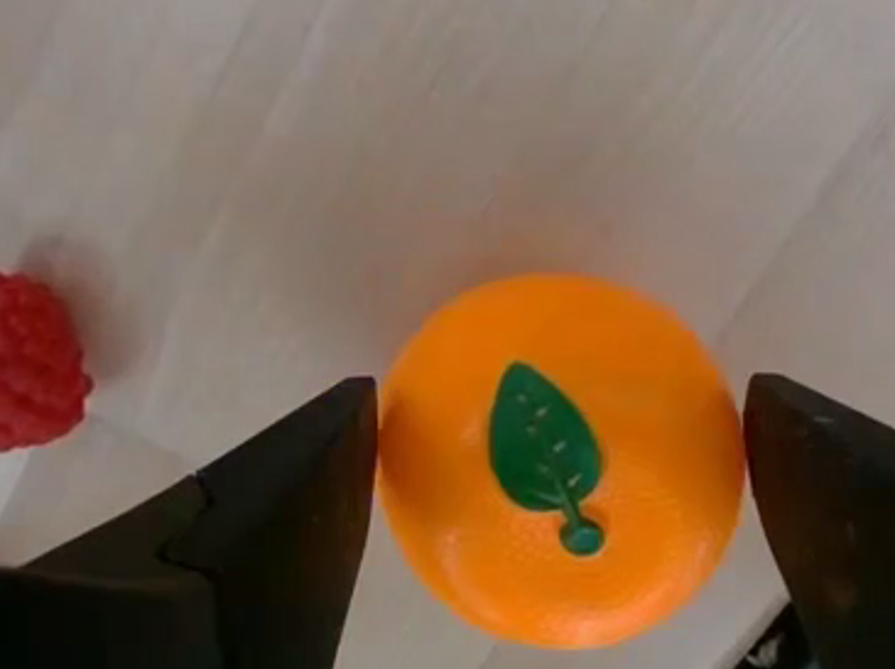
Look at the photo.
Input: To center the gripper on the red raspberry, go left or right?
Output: left
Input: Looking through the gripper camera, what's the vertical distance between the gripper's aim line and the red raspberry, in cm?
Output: up 0.4 cm
